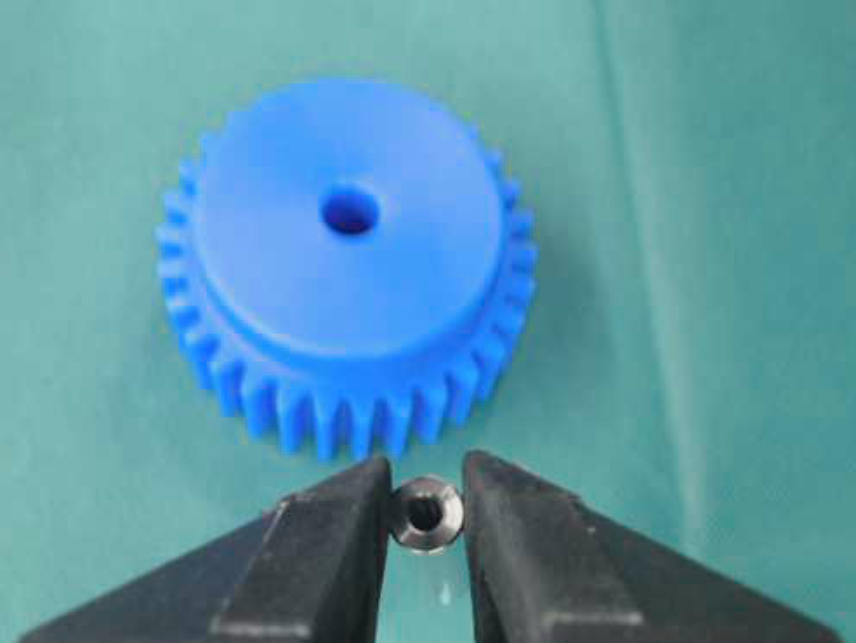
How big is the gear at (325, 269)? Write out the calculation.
True size ≈ 7.1 cm
Edges: (158, 269), (532, 269)
Size in pixels = 532 − 158 = 374 px
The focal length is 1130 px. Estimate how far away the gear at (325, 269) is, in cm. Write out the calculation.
Depth = focal length × true size / size in pixels = 1130 × 7.1 / 374 = 21.5 cm
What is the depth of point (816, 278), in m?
0.241
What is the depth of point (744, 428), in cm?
22.9
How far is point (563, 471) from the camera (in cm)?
22.5
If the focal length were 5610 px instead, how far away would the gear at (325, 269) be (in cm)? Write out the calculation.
Depth = focal length × true size / size in pixels = 5610 × 7.1 / 374 = 106.5 cm
